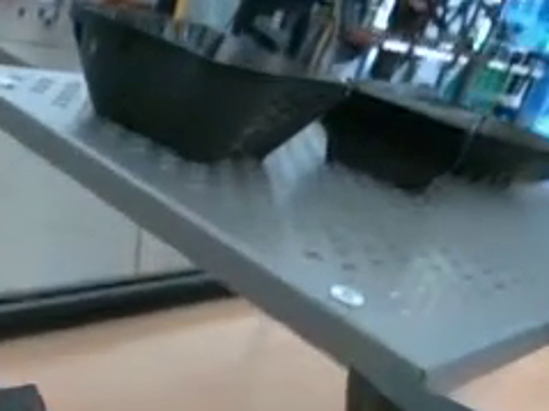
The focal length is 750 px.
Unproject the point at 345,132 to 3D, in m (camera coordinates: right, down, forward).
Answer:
(0.028, -0.031, 0.336)

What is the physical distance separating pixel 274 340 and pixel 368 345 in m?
0.313

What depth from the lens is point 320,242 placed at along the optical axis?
231 millimetres

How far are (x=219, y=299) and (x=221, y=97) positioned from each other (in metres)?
0.279

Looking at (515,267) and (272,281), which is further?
(515,267)

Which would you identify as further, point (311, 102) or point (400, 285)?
point (311, 102)

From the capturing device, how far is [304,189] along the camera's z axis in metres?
0.281

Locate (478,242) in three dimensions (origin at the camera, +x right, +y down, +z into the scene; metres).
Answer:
(0.071, 0.014, 0.287)

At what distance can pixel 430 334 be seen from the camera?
0.640ft

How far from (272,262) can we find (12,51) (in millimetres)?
4900

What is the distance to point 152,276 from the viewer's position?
0.494 metres

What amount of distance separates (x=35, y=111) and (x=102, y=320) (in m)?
0.204

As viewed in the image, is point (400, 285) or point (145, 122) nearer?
point (400, 285)

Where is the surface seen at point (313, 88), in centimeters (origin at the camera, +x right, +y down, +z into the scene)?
(1.2, -4.2, 28.2)

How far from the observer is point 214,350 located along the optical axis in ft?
1.486

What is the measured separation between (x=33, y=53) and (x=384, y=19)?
2.228 m

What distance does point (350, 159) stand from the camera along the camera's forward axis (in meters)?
0.339

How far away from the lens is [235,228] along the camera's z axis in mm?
218

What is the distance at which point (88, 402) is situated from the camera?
354mm

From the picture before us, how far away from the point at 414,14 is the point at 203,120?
187.52 inches

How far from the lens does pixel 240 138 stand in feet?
0.912
